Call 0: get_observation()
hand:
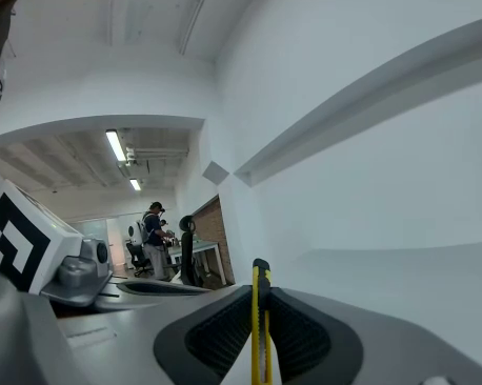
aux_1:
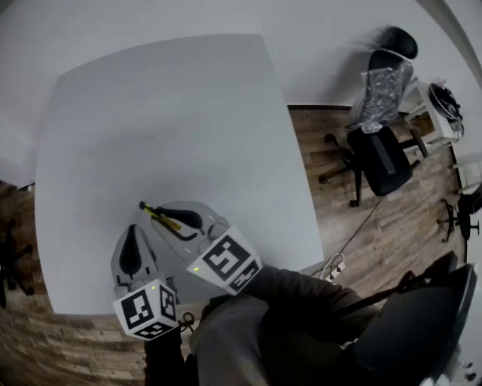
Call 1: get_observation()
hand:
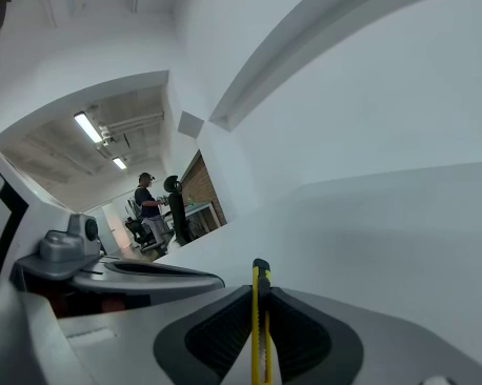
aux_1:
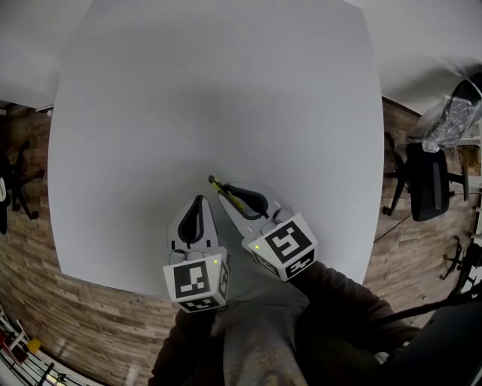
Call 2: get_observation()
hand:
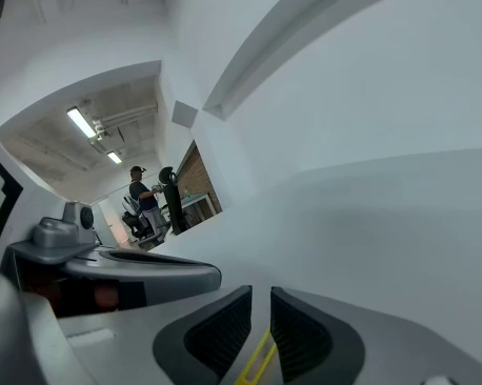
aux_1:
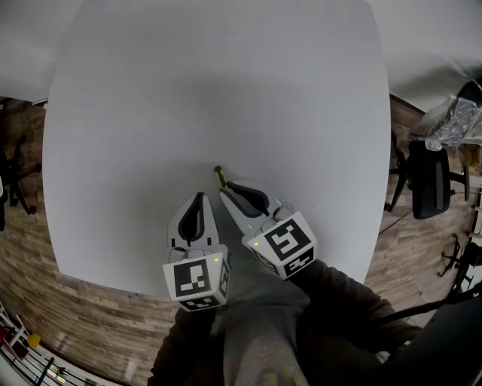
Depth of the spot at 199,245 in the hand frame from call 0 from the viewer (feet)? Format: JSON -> {"value_ft": 9.0}
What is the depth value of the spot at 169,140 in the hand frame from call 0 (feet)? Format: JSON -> {"value_ft": 12.1}
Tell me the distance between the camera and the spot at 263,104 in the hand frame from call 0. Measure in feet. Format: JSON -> {"value_ft": 3.4}
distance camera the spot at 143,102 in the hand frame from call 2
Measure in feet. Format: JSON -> {"value_ft": 10.4}
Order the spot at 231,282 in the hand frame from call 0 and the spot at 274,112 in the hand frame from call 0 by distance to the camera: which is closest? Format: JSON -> {"value": "spot at 274,112 in the hand frame from call 0"}
